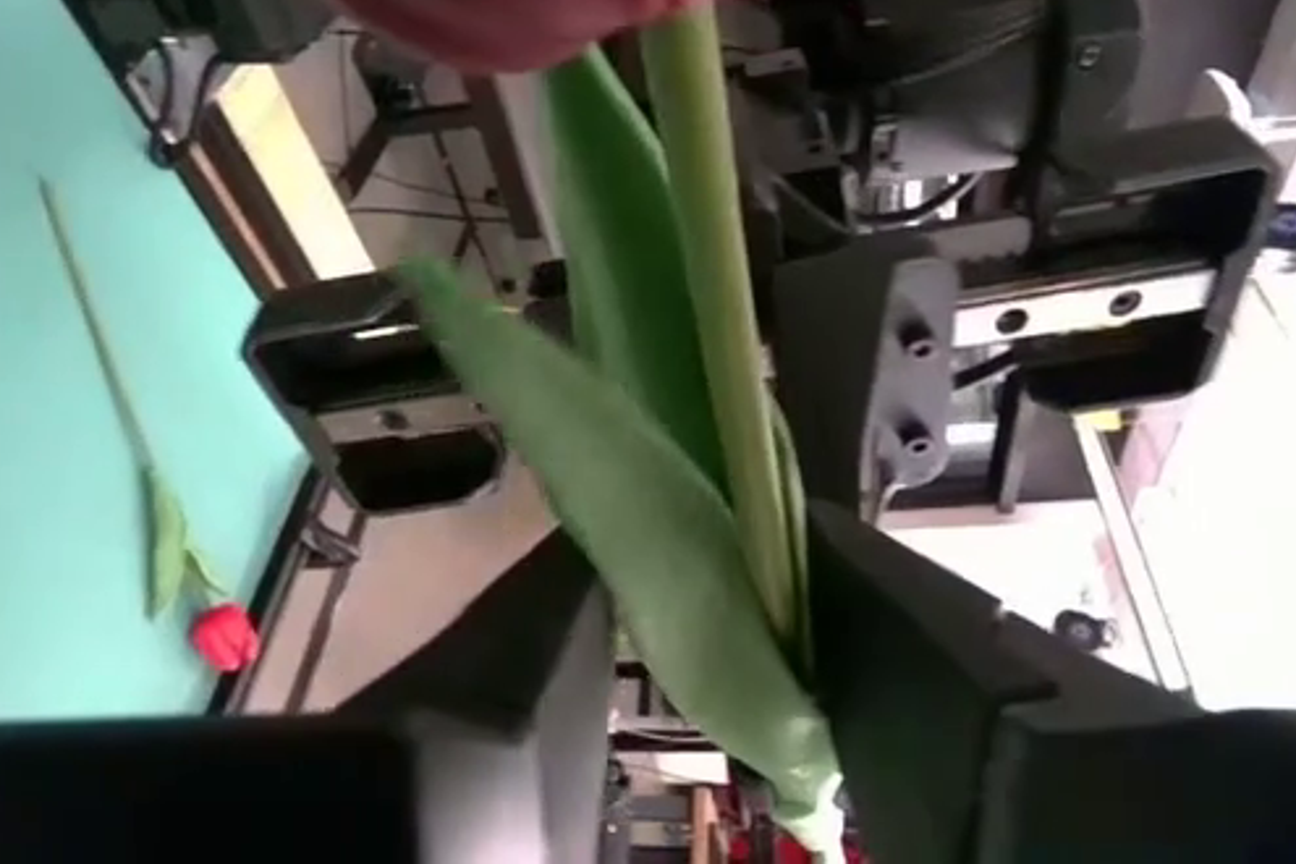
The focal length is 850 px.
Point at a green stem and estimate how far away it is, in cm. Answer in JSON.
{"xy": [676, 40], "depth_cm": 6.9}
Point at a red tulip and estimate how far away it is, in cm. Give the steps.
Pixel: (223, 632)
Opposite edges: (210, 608), (240, 669)
Size in the image = √((240 − 210)² + (669 − 608)²) = 68 px
True size ≈ 4.9 cm
Distance from the camera = focal length × true size / size in the image = 850 × 4.9 / 68 = 61.2 cm
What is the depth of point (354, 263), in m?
0.83
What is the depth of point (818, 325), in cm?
13.7
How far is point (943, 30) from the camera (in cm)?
19.8
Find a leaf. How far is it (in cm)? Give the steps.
Pixel: (171, 553)
Opposite edges: (164, 479), (168, 605)
Size in the image = √((168 − 164)² + (605 − 479)²) = 126 px
True size ≈ 8.2 cm
Distance from the camera = focal length × true size / size in the image = 850 × 8.2 / 126 = 55.3 cm
